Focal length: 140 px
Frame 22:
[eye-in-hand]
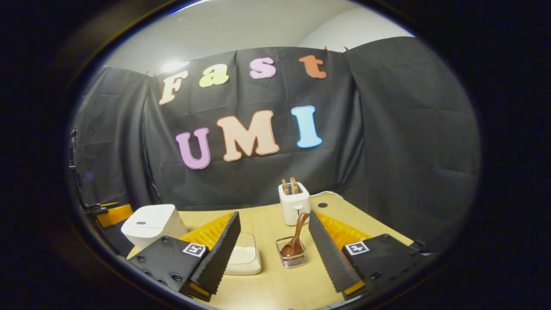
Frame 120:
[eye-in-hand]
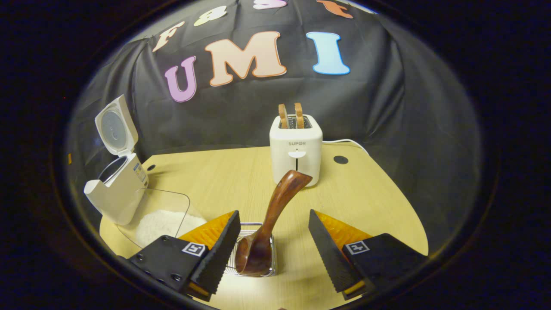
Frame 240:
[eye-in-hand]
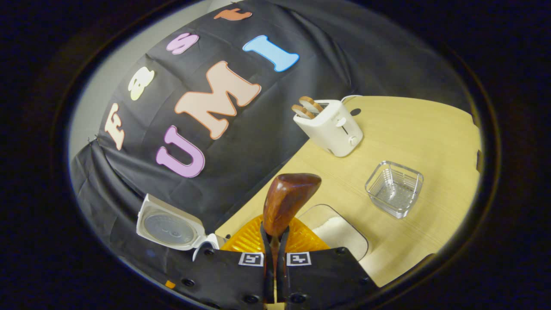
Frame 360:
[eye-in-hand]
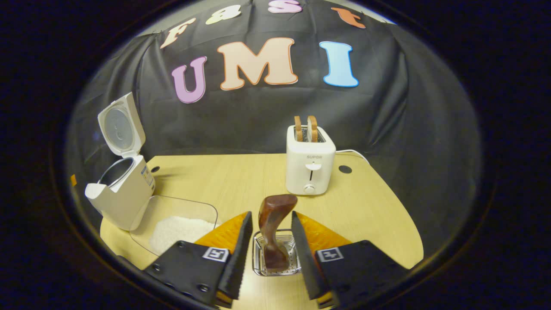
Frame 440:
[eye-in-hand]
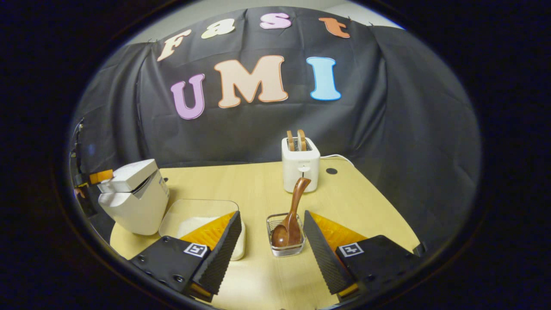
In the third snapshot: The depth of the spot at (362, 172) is 34 cm.
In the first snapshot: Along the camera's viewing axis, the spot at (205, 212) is 72 cm out.
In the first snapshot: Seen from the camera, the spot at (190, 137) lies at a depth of 82 cm.
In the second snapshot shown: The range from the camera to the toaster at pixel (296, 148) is 29 cm.
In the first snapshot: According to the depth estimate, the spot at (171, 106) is 77 cm from the camera.
